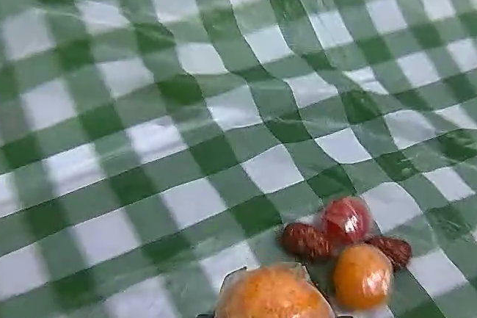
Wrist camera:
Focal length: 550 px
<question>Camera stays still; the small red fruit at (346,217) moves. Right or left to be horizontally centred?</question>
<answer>left</answer>
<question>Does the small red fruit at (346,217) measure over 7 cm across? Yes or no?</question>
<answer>no</answer>
